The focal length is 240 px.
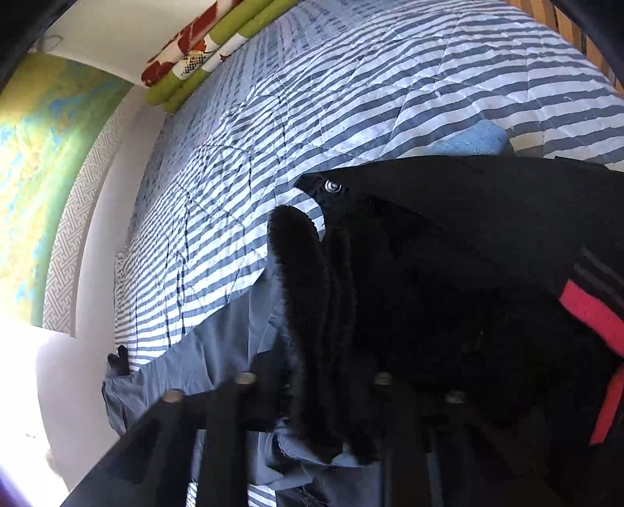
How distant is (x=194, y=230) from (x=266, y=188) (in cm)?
15.8

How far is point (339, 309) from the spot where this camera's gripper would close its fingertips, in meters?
0.030

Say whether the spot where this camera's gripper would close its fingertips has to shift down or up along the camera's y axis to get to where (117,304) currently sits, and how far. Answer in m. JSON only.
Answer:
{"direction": "down", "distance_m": 0.106}

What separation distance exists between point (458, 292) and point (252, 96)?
0.415 metres

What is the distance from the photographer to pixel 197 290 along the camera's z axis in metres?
0.290

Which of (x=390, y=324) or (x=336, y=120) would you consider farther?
(x=336, y=120)

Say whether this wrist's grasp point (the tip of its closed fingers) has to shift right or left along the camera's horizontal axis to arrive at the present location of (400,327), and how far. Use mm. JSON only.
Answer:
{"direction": "right", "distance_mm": 45}

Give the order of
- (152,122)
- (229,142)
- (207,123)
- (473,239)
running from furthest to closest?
(152,122) > (207,123) > (229,142) > (473,239)

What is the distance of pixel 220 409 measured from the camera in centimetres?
6.0

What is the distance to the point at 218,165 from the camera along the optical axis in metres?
0.325

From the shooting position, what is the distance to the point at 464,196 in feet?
0.354

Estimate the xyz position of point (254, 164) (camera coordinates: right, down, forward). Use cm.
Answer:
(-6.9, -12.2, 26.3)

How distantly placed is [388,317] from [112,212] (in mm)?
1125

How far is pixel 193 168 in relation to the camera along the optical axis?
0.402 m

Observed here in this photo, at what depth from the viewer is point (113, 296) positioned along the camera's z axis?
0.712 m

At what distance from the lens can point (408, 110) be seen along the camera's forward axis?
0.507 feet

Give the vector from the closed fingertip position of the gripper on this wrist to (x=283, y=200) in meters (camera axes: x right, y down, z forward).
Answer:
(-0.028, -0.098, 0.088)

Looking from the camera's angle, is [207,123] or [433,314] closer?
[433,314]

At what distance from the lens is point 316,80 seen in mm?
234

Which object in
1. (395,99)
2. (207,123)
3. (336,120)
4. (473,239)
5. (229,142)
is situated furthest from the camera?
(207,123)

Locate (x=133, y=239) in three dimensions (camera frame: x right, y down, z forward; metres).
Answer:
(-0.615, -0.096, 0.660)

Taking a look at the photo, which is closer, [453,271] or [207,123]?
[453,271]

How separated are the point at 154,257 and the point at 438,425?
0.560m

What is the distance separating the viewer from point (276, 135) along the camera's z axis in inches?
9.88

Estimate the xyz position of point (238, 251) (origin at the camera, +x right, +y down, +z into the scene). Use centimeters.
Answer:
(-7.8, -1.7, 24.6)

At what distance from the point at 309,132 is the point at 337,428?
243 mm

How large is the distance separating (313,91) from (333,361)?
282mm
